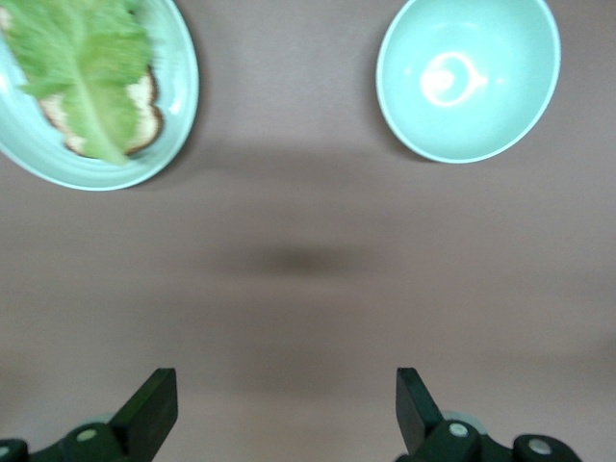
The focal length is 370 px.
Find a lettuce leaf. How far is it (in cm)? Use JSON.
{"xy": [82, 50], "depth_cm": 29.0}
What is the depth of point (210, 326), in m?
0.409
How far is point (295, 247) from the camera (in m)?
0.379
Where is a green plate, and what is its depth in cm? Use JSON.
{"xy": [31, 141], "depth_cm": 33.4}
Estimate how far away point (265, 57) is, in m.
0.323
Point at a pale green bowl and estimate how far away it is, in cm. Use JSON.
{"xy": [469, 67], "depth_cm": 31.4}
